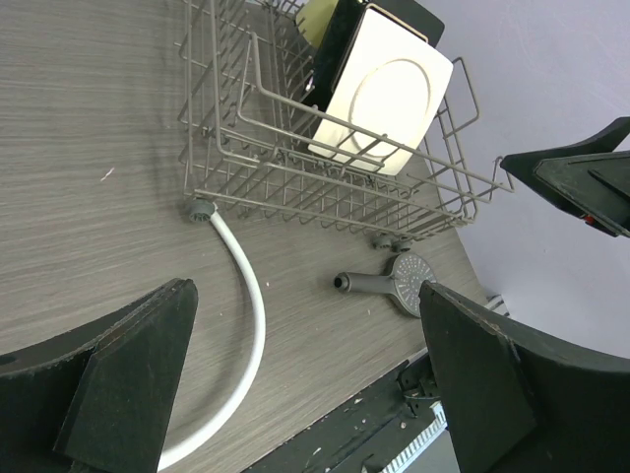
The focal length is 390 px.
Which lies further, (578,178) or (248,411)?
(248,411)

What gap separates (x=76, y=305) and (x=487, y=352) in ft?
1.351

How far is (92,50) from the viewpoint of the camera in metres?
0.493

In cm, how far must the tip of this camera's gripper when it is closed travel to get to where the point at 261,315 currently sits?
33.5

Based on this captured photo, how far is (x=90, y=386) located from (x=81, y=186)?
421 mm

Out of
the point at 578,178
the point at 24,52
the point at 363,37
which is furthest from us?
the point at 363,37

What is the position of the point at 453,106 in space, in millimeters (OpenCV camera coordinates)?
(303, -291, 849)

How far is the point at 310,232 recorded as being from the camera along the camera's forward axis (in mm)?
606

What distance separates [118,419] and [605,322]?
865 mm

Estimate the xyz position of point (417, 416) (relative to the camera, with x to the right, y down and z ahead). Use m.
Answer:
(0.159, 0.277, 0.599)

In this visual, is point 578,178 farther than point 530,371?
Yes

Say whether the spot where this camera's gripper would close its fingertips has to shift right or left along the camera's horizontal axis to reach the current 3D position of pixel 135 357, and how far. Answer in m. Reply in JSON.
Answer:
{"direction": "left", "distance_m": 0.043}

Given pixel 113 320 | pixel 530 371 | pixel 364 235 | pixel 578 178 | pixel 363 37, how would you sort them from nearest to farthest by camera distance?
pixel 530 371
pixel 113 320
pixel 578 178
pixel 363 37
pixel 364 235

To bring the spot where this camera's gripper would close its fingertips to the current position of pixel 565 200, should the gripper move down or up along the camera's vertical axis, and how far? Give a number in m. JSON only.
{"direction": "up", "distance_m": 0.054}

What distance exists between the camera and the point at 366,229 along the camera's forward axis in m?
0.676

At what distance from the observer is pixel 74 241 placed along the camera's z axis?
40.6 cm

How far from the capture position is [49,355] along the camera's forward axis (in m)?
0.076

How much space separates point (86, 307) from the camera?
1.286ft

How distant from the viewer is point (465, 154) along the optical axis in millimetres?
848

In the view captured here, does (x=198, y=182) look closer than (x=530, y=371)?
No

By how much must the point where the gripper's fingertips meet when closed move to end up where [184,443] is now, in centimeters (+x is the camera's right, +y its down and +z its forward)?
(-12.0, 17.4, 20.9)

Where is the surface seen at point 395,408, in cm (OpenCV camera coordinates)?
(11.9, 25.6, 58.0)

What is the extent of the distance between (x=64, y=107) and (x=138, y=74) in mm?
115

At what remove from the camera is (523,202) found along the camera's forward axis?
78.1cm

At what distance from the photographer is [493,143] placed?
803 millimetres

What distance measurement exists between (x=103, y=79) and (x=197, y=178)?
0.169 m

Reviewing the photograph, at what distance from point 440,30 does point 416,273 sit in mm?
416
